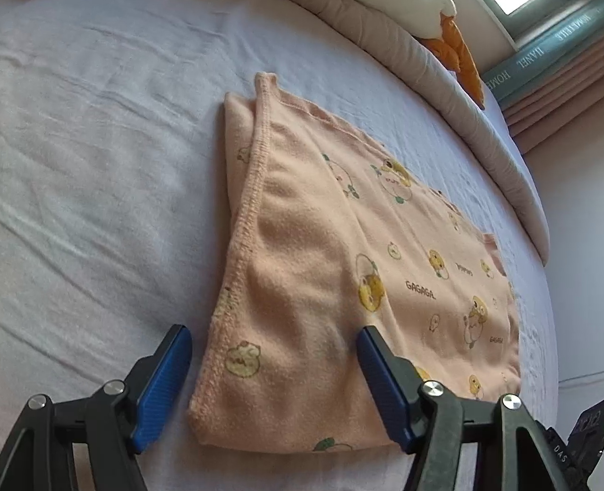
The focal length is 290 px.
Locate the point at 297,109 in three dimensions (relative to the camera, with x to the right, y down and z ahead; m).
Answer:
(-0.002, -0.100, 0.198)

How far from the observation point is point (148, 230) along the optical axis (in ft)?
0.378

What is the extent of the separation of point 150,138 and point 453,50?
0.801 metres

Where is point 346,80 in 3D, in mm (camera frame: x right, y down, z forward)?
(57, -199, 307)

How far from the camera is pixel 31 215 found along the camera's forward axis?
0.273ft

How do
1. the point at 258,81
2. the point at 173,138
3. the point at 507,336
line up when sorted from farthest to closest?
1. the point at 507,336
2. the point at 258,81
3. the point at 173,138

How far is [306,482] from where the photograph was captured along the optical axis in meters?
0.105

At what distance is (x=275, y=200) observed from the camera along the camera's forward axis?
0.418 feet

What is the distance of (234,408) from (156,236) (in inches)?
3.12

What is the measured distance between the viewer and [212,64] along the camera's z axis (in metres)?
0.187

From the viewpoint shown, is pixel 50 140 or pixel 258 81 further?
pixel 258 81

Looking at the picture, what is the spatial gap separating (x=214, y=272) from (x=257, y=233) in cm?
2.9

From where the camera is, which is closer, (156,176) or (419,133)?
(156,176)

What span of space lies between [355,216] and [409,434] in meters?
0.120

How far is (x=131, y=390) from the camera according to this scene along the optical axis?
6.5 centimetres

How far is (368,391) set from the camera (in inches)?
4.50

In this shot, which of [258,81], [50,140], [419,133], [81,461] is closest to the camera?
[81,461]

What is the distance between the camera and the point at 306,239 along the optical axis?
0.125 metres

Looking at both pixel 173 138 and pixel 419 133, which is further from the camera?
pixel 419 133

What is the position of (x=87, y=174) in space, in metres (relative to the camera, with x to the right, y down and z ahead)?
(-0.099, -0.035, 0.106)

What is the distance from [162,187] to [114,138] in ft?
0.134

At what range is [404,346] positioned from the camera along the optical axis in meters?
0.141

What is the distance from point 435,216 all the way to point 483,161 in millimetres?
466
